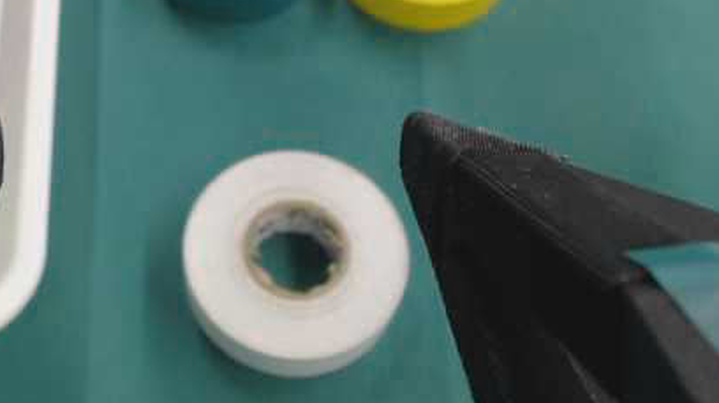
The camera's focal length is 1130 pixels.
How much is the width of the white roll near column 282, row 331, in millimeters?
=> 76
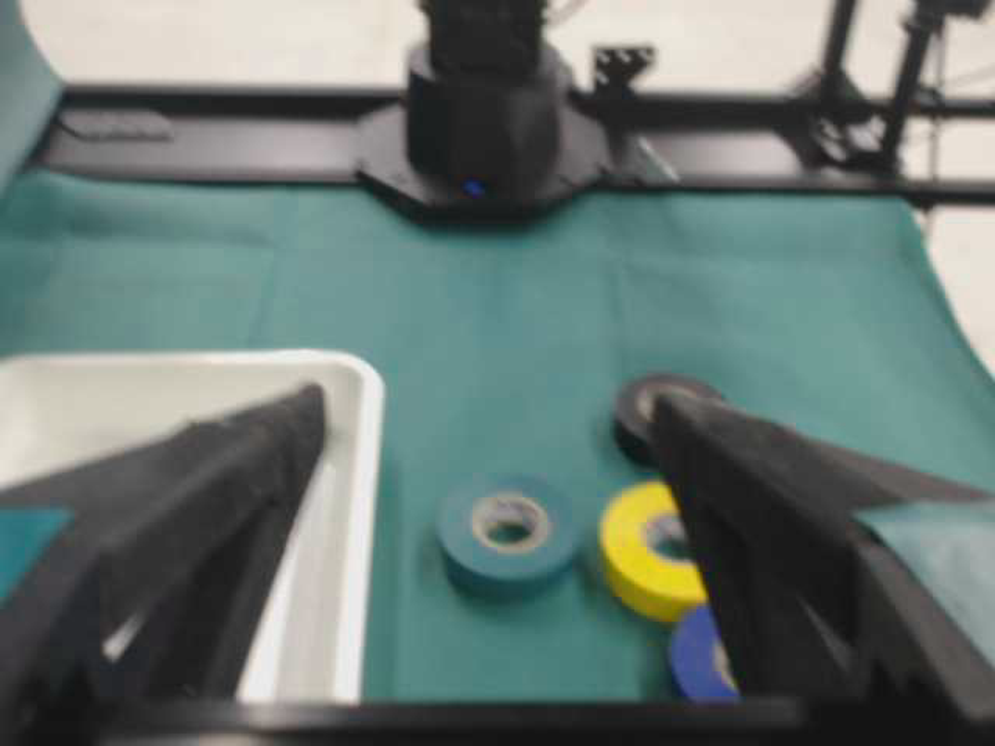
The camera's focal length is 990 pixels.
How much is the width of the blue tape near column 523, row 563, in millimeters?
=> 67
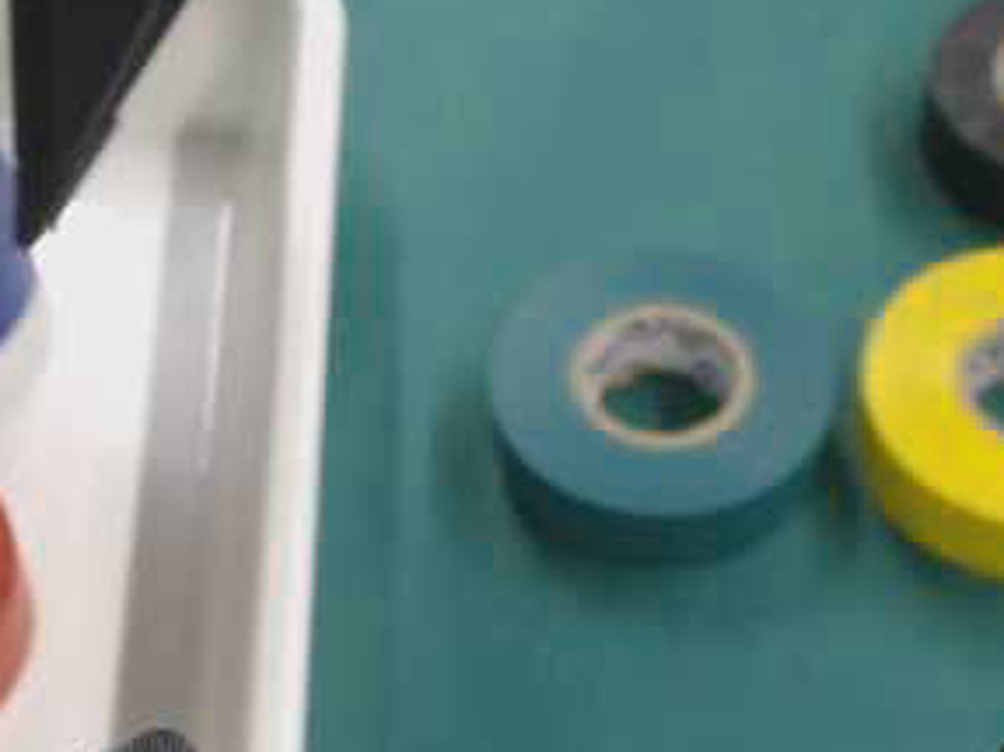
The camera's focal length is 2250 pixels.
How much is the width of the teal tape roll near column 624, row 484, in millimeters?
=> 69
